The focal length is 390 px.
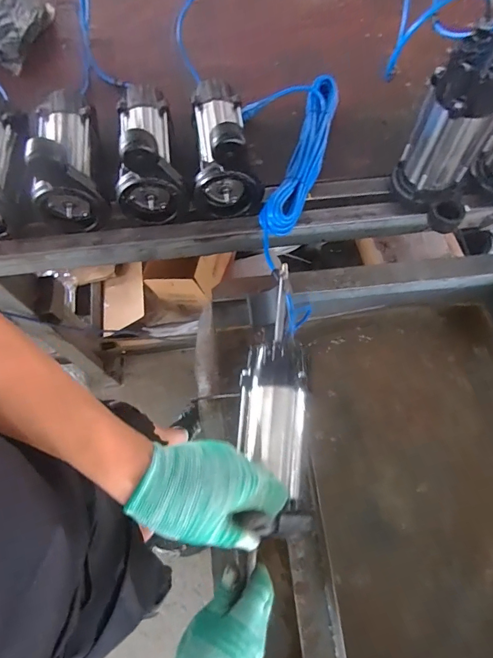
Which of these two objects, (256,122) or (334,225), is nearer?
(334,225)

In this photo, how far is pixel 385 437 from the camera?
67.8 centimetres

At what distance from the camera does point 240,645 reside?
14.25 inches

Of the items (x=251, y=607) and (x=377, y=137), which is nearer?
(x=251, y=607)

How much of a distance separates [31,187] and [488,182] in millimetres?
764

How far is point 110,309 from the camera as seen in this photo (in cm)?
135.1

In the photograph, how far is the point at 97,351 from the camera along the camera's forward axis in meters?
1.257

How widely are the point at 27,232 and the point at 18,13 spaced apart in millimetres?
455

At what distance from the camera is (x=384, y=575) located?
2.107 ft

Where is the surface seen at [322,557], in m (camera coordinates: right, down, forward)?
(0.107, 0.320, 0.510)

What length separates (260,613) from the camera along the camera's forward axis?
39.0 centimetres

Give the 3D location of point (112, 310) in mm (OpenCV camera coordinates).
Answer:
(-454, -55, 1345)

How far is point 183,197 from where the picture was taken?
707 millimetres

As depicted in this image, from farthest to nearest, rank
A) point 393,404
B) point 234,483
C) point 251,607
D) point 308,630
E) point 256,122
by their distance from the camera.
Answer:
1. point 256,122
2. point 393,404
3. point 308,630
4. point 251,607
5. point 234,483

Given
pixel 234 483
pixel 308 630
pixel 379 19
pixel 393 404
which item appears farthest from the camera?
pixel 379 19

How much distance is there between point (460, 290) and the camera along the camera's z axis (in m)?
0.724

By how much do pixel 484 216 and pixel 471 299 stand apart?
152mm

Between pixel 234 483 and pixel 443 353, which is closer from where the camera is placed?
pixel 234 483

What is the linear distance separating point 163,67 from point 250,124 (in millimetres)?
228

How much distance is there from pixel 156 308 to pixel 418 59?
95.1 cm

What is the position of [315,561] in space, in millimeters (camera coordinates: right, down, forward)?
(95, 323, 506)

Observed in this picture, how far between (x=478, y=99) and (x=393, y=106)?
31.6 centimetres

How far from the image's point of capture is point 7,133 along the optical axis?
2.369 feet
